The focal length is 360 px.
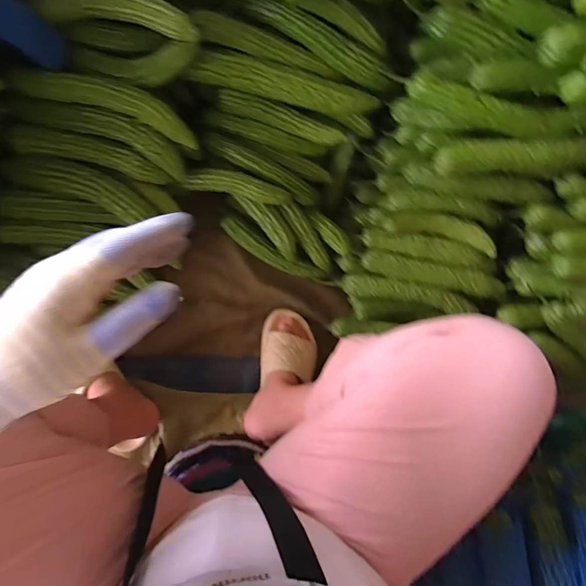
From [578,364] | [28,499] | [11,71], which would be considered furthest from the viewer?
[578,364]

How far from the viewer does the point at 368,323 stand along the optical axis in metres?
0.698

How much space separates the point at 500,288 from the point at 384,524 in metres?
0.470

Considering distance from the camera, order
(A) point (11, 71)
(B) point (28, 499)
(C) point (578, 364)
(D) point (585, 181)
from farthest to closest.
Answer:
(C) point (578, 364)
(D) point (585, 181)
(A) point (11, 71)
(B) point (28, 499)

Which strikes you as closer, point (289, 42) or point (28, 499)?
point (28, 499)

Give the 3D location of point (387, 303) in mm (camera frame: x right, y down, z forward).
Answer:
(172, 16, 692)

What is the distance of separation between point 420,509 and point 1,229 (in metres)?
0.674

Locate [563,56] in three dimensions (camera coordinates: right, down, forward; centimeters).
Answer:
(33.7, -29.8, 45.3)

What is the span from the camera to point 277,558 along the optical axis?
347 millimetres

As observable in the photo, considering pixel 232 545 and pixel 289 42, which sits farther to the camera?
pixel 289 42

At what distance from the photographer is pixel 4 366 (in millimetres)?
173

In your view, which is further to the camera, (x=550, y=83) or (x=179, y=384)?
(x=179, y=384)

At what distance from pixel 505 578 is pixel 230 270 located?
1.943 ft

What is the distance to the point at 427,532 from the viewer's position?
16.03 inches

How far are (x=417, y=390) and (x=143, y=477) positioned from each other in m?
0.308

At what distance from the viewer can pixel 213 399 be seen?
0.702 meters

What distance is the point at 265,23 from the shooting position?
0.508 m

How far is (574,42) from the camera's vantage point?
0.441m

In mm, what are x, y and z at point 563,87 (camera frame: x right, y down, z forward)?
(352, -271, 478)

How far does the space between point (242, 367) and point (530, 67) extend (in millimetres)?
652

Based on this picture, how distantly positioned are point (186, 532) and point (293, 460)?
0.135 metres

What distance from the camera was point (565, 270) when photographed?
60.4 cm

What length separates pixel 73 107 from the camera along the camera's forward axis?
1.656 feet
